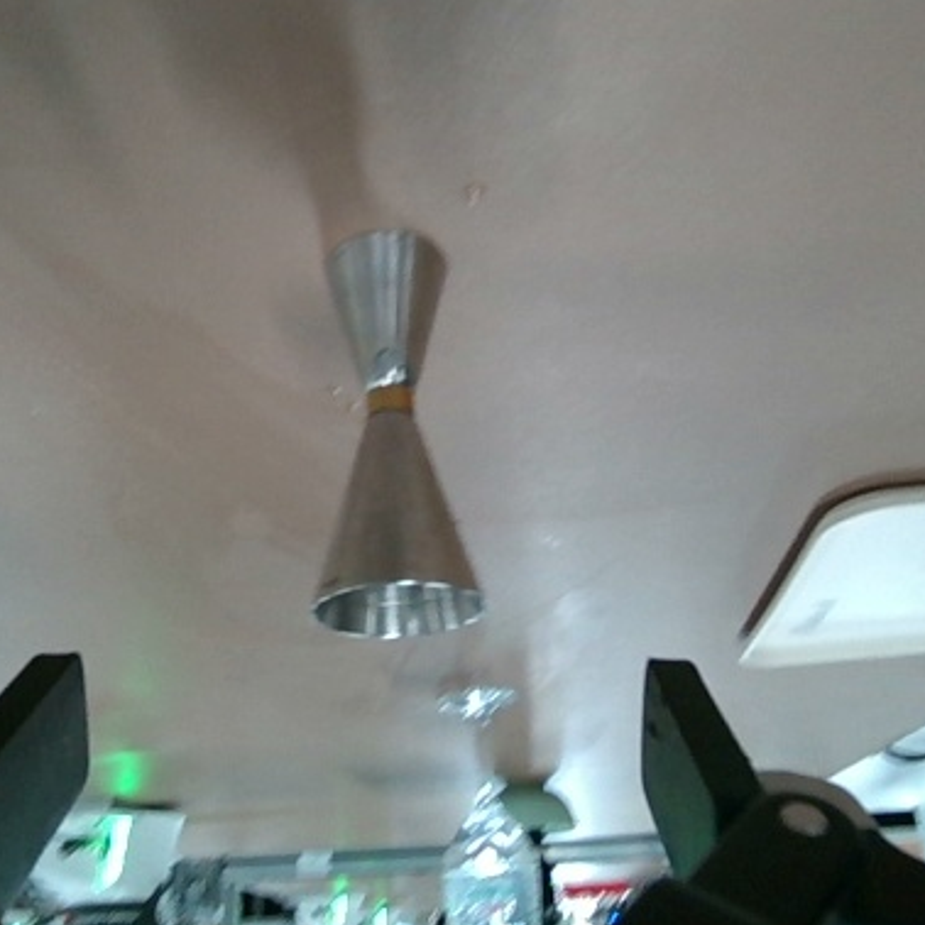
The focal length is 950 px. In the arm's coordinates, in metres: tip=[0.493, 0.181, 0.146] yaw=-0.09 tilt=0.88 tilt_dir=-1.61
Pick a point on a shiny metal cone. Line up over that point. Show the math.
Shiny metal cone: at (385, 272)
Going straight down, the gripper lands at: (345, 104)
Offset right in the image: about 0.007 m
Offset up in the image: about -0.066 m
Image right, in the arm's axes = (cos(yaw), sin(yaw)) = (cos(-0.09), sin(-0.09)) = (0.996, -0.090)
Image up, in the arm's axes = (-sin(yaw), cos(yaw)) = (0.090, 0.996)
Move = offset right * image right + offset up * image up = 0.007 * (0.996, -0.090) + (-0.066) * (0.090, 0.996) = (0.001, -0.066) m
New position = tip + move = (0.493, 0.181) + (0.001, -0.066) = (0.494, 0.115) m
Length of the move = sqrt(0.001^2 + (-0.066)^2) = 0.066 m
Lined up before moving (within 0.02 m)? 0.066 >= 0.02, so no
